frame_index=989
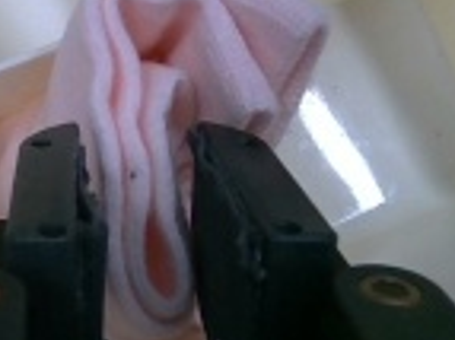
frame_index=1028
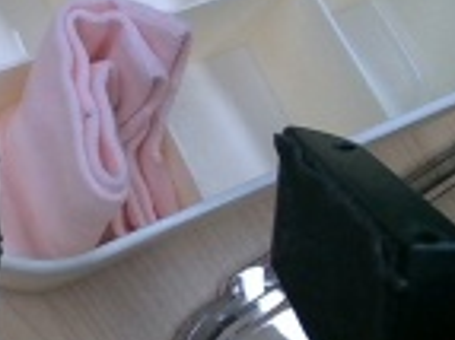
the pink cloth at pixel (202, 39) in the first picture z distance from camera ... 3.4 inches
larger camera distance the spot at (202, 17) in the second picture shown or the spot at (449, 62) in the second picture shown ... the spot at (449, 62) in the second picture shown
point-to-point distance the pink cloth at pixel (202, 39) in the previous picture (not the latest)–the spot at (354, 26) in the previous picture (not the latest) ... 3.8 inches
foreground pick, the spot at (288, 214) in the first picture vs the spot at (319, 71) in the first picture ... the spot at (288, 214) in the first picture
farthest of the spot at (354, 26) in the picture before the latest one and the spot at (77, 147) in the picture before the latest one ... the spot at (354, 26) in the picture before the latest one
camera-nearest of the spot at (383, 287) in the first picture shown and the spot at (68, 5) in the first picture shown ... the spot at (383, 287) in the first picture shown
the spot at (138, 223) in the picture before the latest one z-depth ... 3.4 inches
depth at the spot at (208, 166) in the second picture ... 9.5 inches
